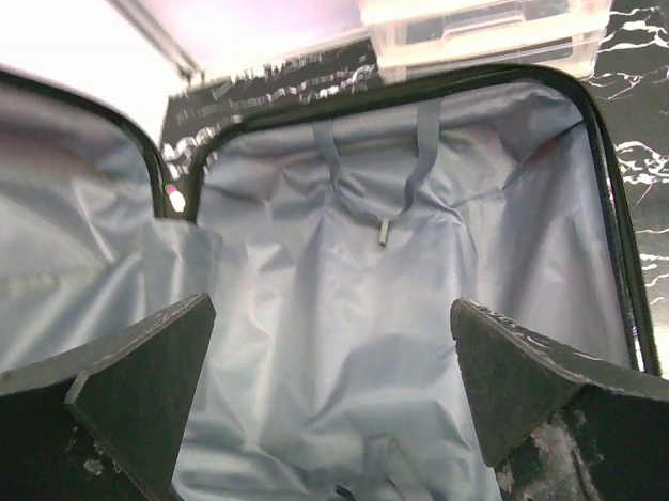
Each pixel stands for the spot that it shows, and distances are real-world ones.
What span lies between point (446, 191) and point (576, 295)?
0.168 metres

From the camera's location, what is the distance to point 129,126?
0.436 metres

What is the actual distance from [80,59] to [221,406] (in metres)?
0.500

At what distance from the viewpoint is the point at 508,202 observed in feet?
1.477

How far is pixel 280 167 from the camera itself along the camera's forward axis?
0.528 metres

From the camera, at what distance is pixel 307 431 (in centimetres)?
42.5

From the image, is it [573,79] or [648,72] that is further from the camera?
[648,72]

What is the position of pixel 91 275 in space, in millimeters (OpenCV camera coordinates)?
(-267, 27, 453)

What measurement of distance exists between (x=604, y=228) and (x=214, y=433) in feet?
1.379

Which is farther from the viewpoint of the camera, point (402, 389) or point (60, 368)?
point (402, 389)

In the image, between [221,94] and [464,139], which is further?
[221,94]

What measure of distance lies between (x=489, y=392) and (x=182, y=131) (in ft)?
2.221

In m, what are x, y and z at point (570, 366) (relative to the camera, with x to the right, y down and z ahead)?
(0.048, 0.024, 0.084)

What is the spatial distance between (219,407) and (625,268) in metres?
0.410

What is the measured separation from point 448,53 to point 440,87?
8.3 centimetres

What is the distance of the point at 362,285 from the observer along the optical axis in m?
0.457

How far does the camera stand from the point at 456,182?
45.0cm

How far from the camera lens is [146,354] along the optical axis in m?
0.099

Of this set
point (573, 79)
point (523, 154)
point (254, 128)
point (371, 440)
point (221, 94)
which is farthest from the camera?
point (221, 94)

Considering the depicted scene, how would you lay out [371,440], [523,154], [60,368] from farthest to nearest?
1. [523,154]
2. [371,440]
3. [60,368]

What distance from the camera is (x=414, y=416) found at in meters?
0.392

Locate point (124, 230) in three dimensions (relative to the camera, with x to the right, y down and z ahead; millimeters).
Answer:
(-239, -23, 473)

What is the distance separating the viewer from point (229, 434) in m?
0.454
